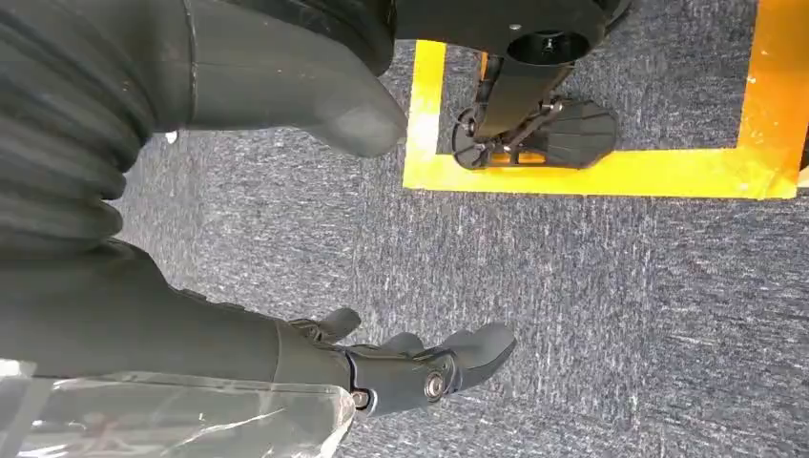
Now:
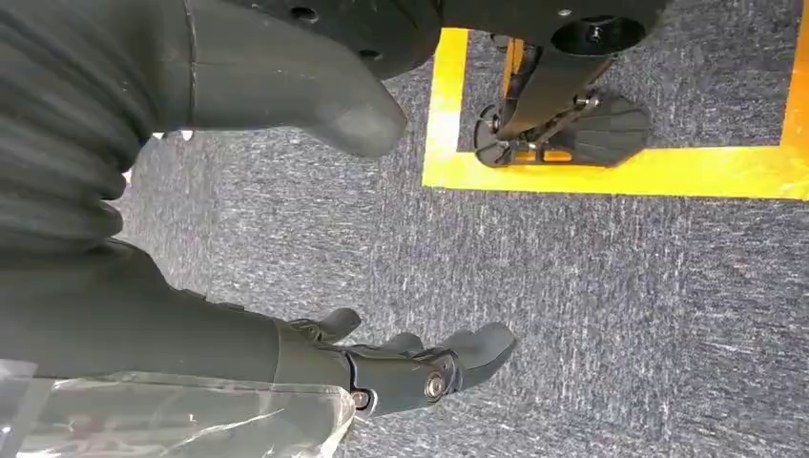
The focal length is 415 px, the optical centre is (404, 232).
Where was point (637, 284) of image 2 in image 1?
[608, 281]
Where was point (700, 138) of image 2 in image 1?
[665, 141]
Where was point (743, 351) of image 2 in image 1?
[705, 343]
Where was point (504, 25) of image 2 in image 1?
[462, 37]
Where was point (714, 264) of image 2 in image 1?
[678, 261]
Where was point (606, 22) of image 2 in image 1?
[556, 35]
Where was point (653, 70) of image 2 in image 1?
[620, 75]
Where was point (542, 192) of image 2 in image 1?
[518, 193]
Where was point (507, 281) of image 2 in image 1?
[484, 280]
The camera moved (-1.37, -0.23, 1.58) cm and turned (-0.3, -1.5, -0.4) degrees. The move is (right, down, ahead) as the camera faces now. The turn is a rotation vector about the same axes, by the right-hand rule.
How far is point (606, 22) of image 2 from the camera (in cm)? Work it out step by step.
In image 1: (556, 35)
Lens distortion: small
Corrected for the turn = (556, 35) rotated by (0.3, 1.5, 0.4) degrees = (570, 31)
Disparity in x = 570 - 606 = -36 px
Pixels from centre = 570 - 404 = 166 px
Depth = (focal length · move right - pixels from centre · move ahead) / disparity = (415 · (-1.37) - 166 · 1.58) / (-36) = (-568.55 - 262.28) / (-36) = -830.83 / (-36) = 23.1 cm
